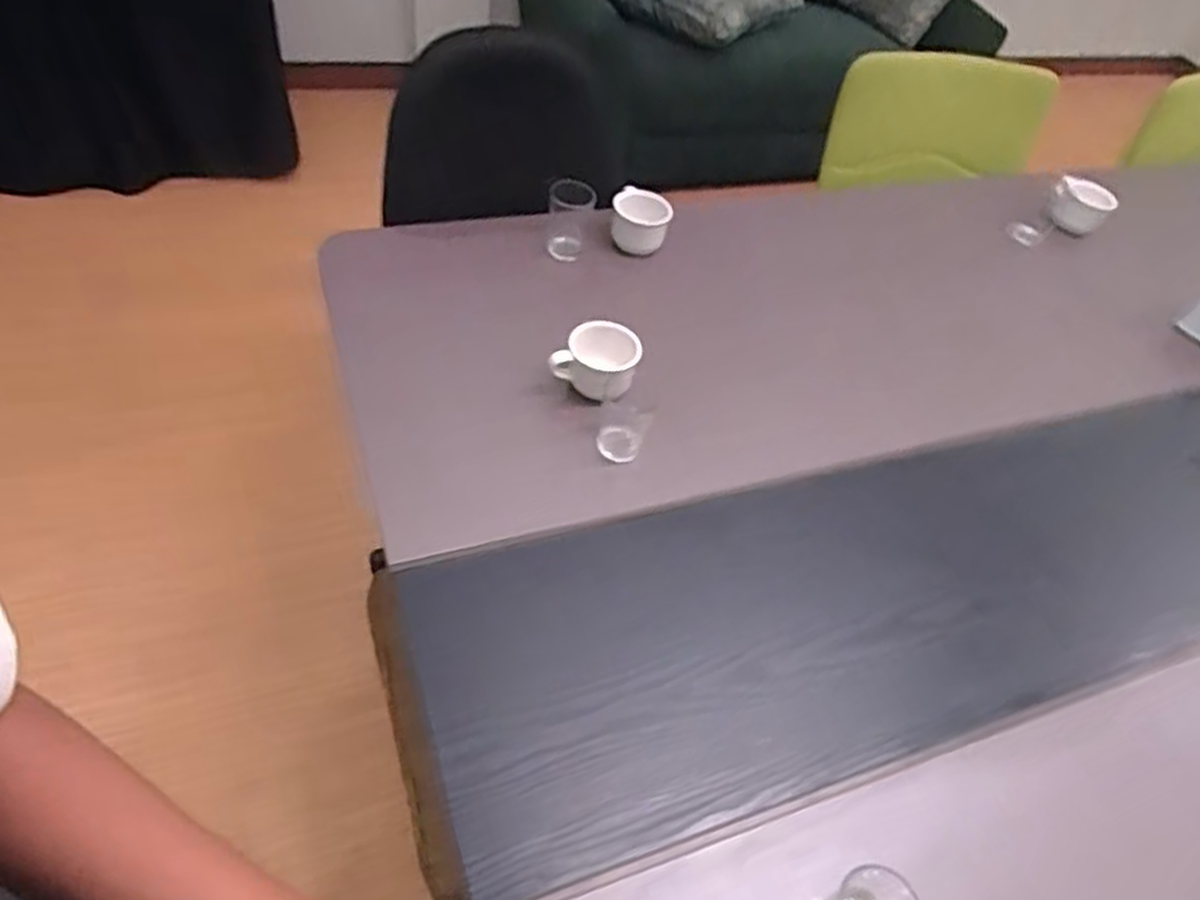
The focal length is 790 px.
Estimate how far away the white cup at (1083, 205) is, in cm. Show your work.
Endpoints: (1054, 184), (1112, 213)
Real size ~ 12.5 cm
Apparent size = sqrt((1112 - 1054)**2 + (213 - 184)**2) = 65 px
Depth = focal length * real size / apparent size = 790 * 12.5 / 65 = 151.9 cm
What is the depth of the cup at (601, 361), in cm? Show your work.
Endpoints: (567, 337), (632, 383)
Real size ~ 10.2 cm
Apparent size = sqrt((632 - 567)**2 + (383 - 337)**2) = 80 px
Depth = focal length * real size / apparent size = 790 * 10.2 / 80 = 100.7 cm
